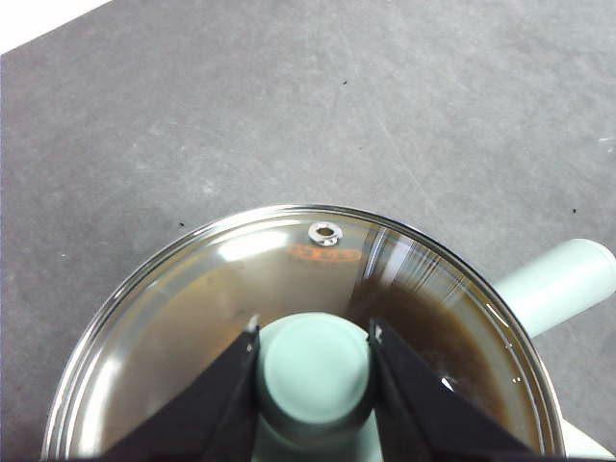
> Which lies at the greater depth: pixel (551, 188) or pixel (273, 295)? Answer in a sentence.
As for pixel (551, 188) and pixel (273, 295), the farther away is pixel (551, 188).
> Find the distance between pixel (512, 432) and the camera. Measure in cm. Answer in a sentence.
The depth at pixel (512, 432) is 14.2 centimeters.
> Find the real distance, not the image one, between pixel (352, 372) and pixel (273, 295). Measure in cm. Answer in a sentence.
Measured in 3D, the distance from pixel (352, 372) to pixel (273, 295) is 6.6 centimeters.
> Estimate depth: pixel (352, 372). Measure in cm. Answer in a sentence.
The camera sees pixel (352, 372) at a depth of 10.4 centimeters.
